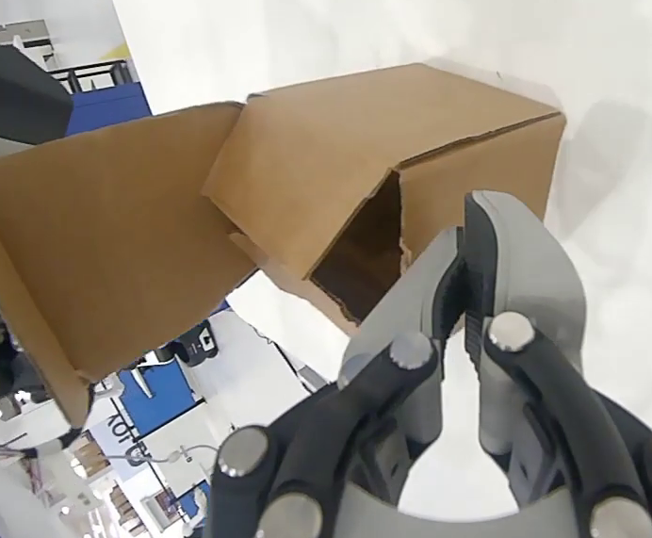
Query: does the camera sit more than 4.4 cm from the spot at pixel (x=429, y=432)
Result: Yes.
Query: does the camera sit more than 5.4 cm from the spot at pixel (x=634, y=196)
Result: Yes.
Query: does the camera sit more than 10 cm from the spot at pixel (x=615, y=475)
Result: No.
